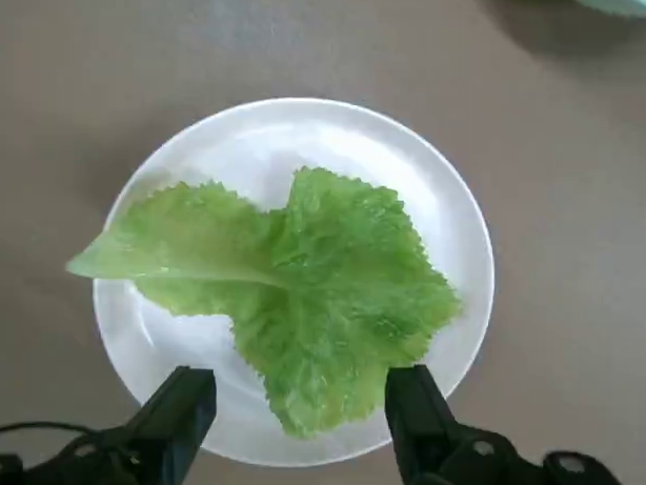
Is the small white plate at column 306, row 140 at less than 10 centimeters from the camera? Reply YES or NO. NO
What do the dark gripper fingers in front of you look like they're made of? They look like they're made of black plastic.
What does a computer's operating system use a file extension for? To identify the file's type
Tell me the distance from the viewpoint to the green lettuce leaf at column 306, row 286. Roughly 19.0 centimeters from the viewpoint.
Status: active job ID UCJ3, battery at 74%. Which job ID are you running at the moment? UCJ3
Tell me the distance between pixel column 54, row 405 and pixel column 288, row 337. Close to 13.2 centimeters.
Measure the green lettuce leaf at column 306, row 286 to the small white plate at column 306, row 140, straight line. Estimated: 6.6 centimeters.
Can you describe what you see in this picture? A green lettuce leaf lies on a round white plate on a brownish-grey surface, with two black gripper fingers at the bottom of the view.
